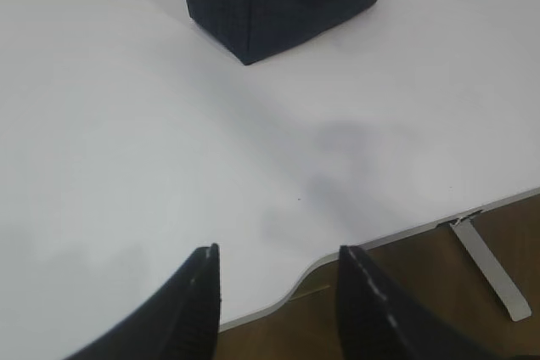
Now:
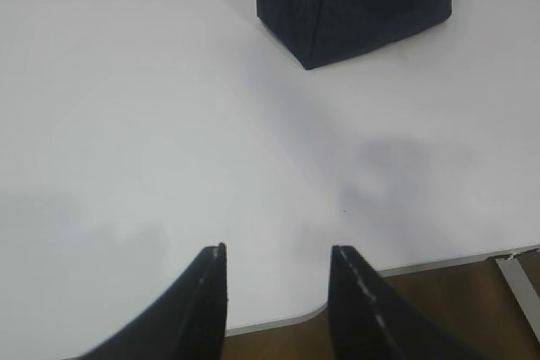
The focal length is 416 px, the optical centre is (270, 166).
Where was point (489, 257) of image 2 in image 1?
[439, 224]
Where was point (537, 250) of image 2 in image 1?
[481, 211]
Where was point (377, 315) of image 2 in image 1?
on the gripper
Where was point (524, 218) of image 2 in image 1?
[465, 183]
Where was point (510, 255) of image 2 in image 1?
[457, 219]
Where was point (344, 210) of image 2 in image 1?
[299, 199]
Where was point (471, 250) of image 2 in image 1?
[422, 220]
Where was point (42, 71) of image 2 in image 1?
out of view
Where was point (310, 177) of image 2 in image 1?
[262, 170]
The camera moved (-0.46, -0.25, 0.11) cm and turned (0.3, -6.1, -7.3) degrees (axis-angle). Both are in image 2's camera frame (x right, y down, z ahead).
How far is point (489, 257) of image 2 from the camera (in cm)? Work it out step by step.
Match in image 1: (439, 224)
Lens distortion: small
Without the rotation = (439, 224) rotated by (-0.3, 6.1, 7.3) degrees = (484, 254)
Parallax in x = 484 - 489 = -5 px, too small to triangulate
Estimated depth ~ 43.2 cm
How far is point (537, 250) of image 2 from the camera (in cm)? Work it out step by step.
Match in image 1: (481, 211)
Lens distortion: small
Without the rotation = (481, 211) rotated by (-0.3, 6.1, 7.3) degrees = (532, 247)
Parallax in x = 532 - 537 = -5 px, too small to triangulate
Estimated depth ~ 43.7 cm
